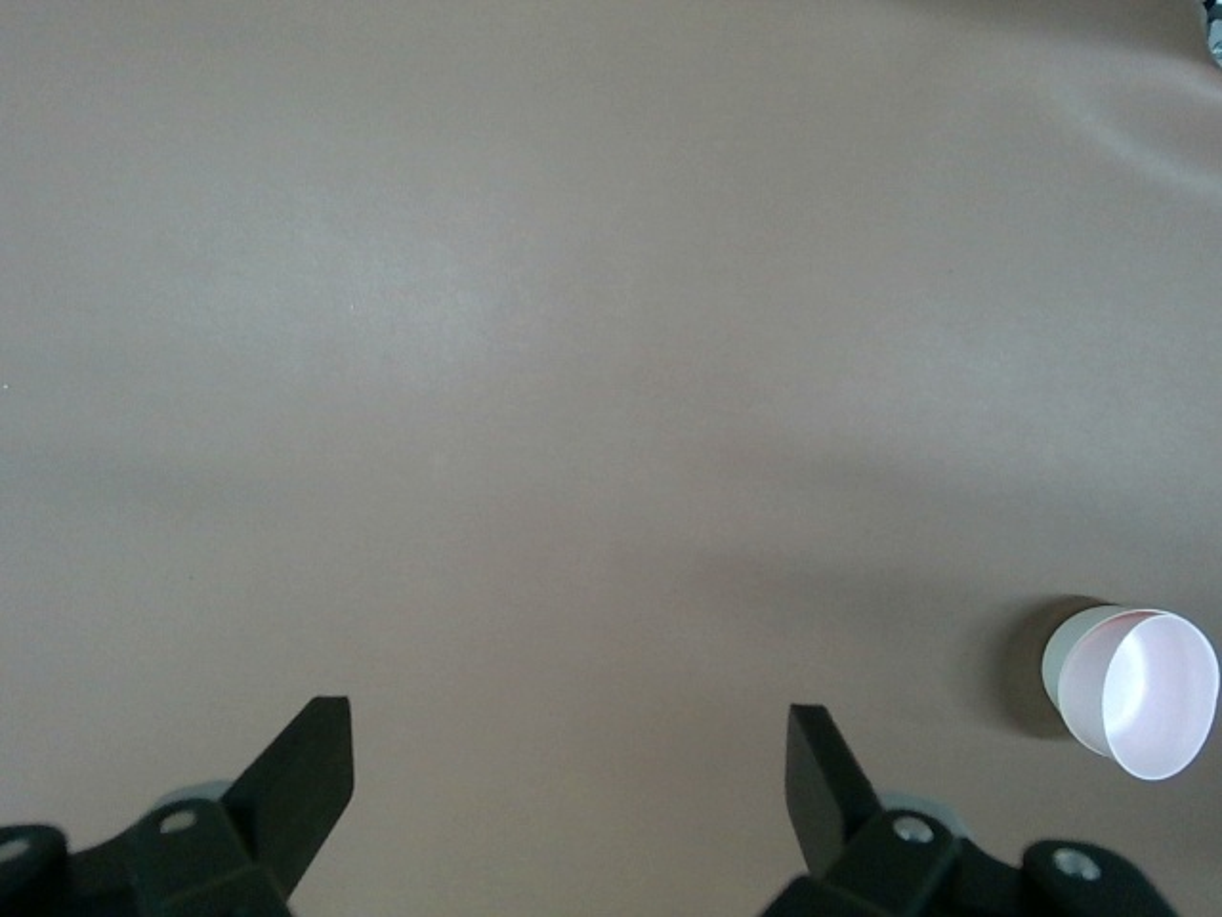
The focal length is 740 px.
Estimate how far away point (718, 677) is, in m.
0.60
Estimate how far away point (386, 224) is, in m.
0.57
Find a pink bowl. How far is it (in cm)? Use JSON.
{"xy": [1144, 694], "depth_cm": 55.6}
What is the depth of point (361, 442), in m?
0.58
